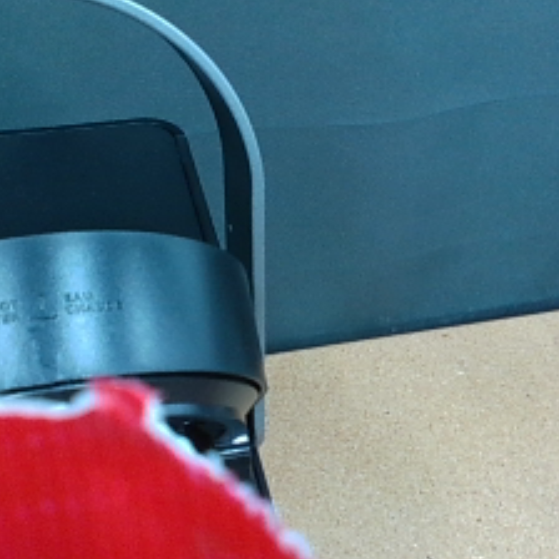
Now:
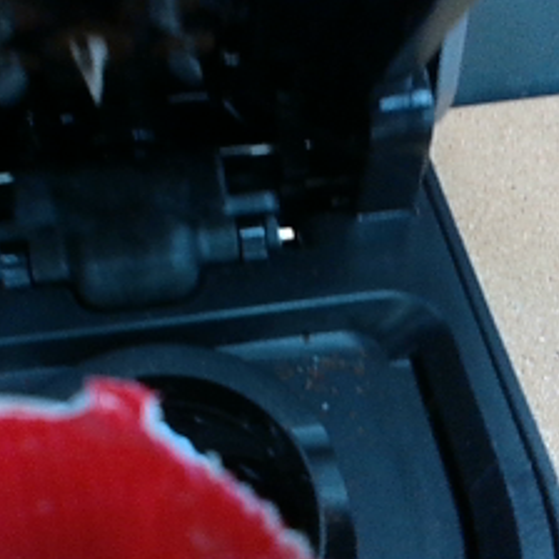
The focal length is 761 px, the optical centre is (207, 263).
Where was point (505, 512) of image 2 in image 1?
out of view
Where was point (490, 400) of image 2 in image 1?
out of view
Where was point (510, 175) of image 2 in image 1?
[384, 401]
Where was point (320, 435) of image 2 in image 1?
out of view
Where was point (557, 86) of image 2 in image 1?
[420, 323]
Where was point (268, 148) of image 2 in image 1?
hidden
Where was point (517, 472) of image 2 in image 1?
out of view
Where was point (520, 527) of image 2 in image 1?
out of view
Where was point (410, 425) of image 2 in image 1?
out of view
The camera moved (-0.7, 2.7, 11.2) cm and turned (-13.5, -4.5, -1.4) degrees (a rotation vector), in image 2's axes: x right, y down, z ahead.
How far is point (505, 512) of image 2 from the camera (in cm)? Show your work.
Same point in image 1: out of view, so can't triangulate
Depth ≈ 11.3 cm
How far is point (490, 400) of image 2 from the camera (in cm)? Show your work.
Same point in image 1: out of view, so can't triangulate
Depth ≈ 12.2 cm
